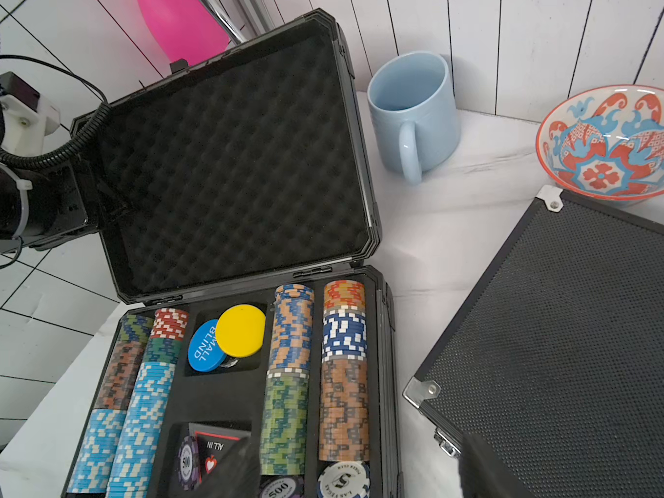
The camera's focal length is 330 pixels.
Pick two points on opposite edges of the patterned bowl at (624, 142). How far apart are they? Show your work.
Actual size ≈ 9.9 cm
Edges: (623, 85), (623, 200)
Size in the image = 200 − 85 = 115 px
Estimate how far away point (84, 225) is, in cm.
30.1
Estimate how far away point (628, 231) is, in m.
0.245
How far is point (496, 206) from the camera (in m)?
0.361
